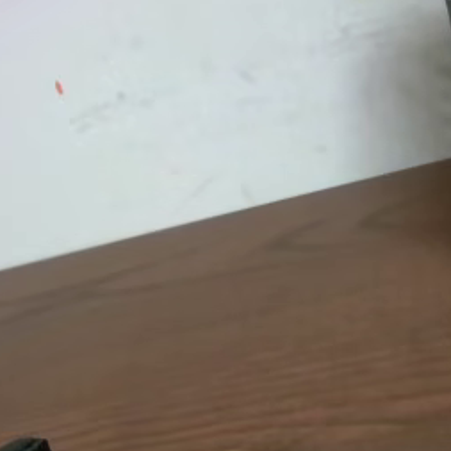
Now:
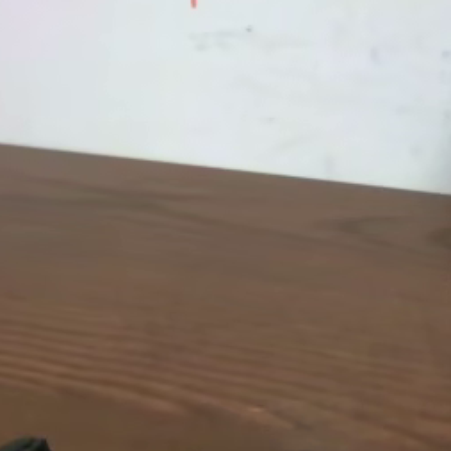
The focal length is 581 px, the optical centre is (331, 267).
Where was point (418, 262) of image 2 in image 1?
[353, 254]
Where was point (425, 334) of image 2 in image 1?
[375, 320]
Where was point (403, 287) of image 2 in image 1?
[345, 283]
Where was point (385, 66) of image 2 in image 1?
[261, 82]
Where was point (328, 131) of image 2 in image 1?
[233, 161]
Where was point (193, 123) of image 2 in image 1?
[104, 201]
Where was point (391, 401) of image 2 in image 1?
[358, 397]
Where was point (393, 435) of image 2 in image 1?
[367, 429]
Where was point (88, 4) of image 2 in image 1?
out of view
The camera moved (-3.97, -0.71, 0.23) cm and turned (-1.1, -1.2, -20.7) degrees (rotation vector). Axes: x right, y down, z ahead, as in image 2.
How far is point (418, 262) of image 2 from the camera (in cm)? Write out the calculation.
In image 1: (353, 254)
Lens distortion: small
Without the rotation = (353, 254) rotated by (1.1, 1.2, 20.7) degrees = (370, 254)
Shift in x = 370 - 418 = -48 px
Pixels from centre = 370 - 331 = 39 px
Depth = (focal length * move right - pixels from centre * move ahead) / shift = (581 * (-3.97) - 39 * 0.23) / (-48) = (-2306.57 - 8.97) / (-48) = -2315.54 / (-48) = 48.2 cm
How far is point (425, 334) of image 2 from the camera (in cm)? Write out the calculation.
In image 1: (375, 320)
Lens distortion: small
Without the rotation = (375, 320) rotated by (1.1, 1.2, 20.7) degrees = (367, 323)
Shift in x = 367 - 425 = -58 px
Pixels from centre = 367 - 331 = 36 px
Depth = (focal length * move right - pixels from centre * move ahead) / shift = (581 * (-3.97) - 36 * 0.23) / (-58) = (-2306.57 - 8.28) / (-58) = -2314.85 / (-58) = 39.9 cm
